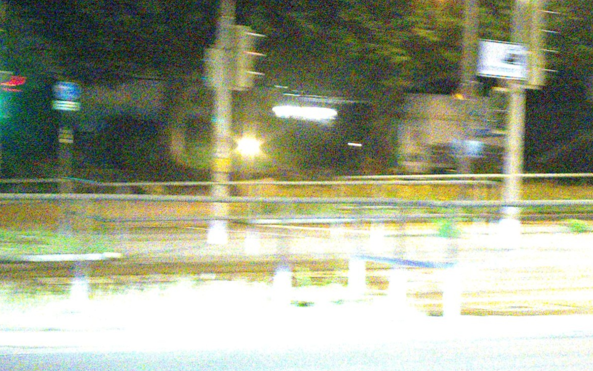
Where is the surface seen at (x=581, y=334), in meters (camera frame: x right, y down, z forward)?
(2.16, 1.12, 13.10)

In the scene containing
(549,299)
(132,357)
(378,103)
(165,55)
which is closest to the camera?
(132,357)

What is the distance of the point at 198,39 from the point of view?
44.9 m

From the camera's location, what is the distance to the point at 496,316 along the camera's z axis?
43.9 ft

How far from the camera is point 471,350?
482 inches

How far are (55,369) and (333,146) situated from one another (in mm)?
42743

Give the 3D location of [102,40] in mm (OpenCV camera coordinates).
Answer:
(-4989, -3691, 44750)

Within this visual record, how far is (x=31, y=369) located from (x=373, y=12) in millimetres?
32106

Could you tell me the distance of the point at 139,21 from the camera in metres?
43.5

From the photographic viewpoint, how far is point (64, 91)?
47875 mm

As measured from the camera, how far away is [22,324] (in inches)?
493

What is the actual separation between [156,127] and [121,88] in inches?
92.7

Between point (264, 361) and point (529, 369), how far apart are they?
69.2 inches

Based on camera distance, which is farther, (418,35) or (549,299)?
(418,35)

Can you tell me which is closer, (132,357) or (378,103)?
(132,357)

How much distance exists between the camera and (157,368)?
36.8ft

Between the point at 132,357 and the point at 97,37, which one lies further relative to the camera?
the point at 97,37

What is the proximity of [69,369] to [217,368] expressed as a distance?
0.97 metres

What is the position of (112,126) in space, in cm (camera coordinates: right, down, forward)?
(-554, -175, 5245)

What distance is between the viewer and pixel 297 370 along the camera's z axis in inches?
440

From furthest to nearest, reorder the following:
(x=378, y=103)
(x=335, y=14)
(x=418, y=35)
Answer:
(x=378, y=103), (x=335, y=14), (x=418, y=35)

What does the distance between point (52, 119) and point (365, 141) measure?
1210 centimetres

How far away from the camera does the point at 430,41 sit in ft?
147
